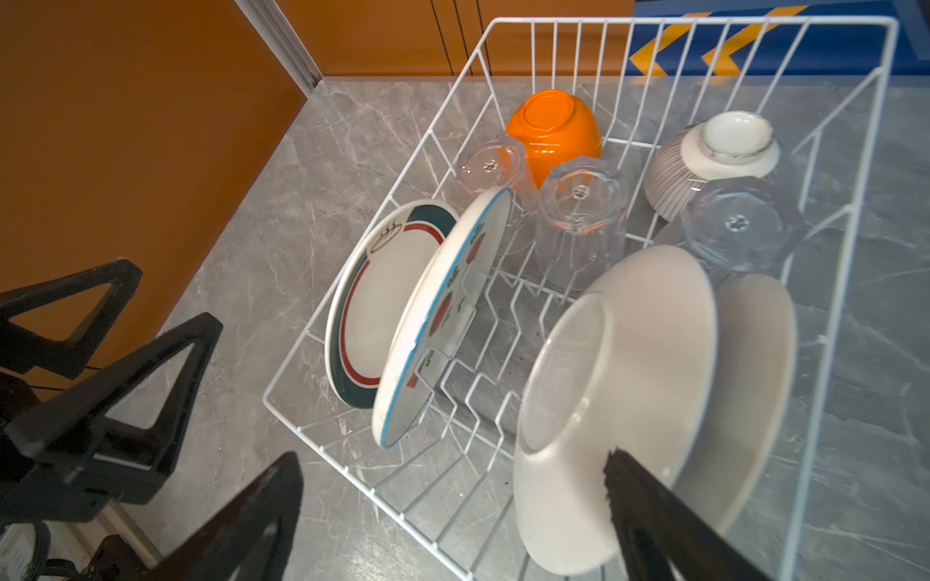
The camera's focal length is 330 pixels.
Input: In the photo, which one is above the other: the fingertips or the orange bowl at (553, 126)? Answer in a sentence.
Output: The orange bowl at (553, 126) appears above the fingertips in the photo.
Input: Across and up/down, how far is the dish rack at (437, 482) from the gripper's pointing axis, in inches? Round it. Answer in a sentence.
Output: The alignment correction needed for the dish rack at (437, 482) in the tool frame is 1 inch to the left and 8 inches down.
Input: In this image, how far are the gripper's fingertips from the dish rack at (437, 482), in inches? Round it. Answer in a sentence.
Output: From the end effector fingertips to the dish rack it is 10 inches.
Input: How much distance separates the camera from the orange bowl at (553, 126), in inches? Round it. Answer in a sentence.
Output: The orange bowl lies at roughly 13 inches from the camera.
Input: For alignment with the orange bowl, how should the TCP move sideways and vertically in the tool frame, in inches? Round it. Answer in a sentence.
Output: To face the orange bowl head-on, the hand should translate 4 inches to the right and 3 inches up.
